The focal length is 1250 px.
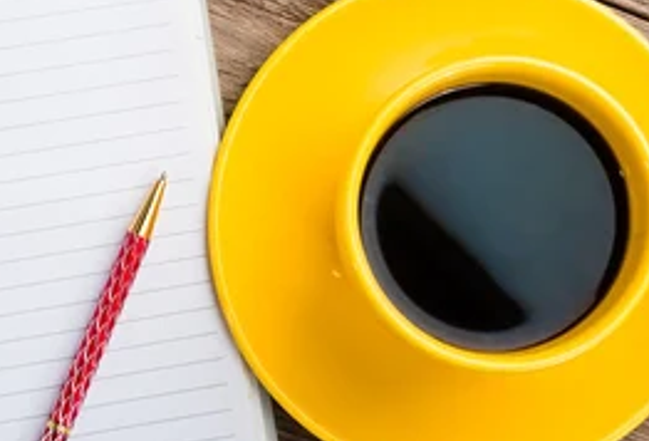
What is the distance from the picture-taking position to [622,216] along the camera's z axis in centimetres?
49

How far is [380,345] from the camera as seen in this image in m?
0.52

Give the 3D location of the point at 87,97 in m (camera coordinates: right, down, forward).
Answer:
(-0.10, -0.05, 0.53)

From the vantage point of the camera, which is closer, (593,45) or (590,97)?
(590,97)

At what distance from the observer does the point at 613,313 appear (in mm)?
458

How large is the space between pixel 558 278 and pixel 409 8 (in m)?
0.13

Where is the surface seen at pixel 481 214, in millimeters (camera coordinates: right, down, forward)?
(61, -3, 503)

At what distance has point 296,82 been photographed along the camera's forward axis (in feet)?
1.74

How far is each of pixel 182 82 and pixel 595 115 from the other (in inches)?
6.7

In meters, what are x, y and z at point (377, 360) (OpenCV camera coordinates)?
(0.02, 0.06, 0.52)

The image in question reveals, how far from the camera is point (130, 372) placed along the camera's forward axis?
532 mm

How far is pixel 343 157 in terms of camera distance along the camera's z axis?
0.52 metres

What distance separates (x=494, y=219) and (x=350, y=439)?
0.11m

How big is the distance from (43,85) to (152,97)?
47 millimetres

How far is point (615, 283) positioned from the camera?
1.58ft

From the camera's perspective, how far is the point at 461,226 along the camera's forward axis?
1.65ft

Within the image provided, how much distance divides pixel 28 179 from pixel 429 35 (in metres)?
0.18

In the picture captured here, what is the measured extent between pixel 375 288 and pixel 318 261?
0.07 meters

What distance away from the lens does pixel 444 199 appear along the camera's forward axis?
50 cm
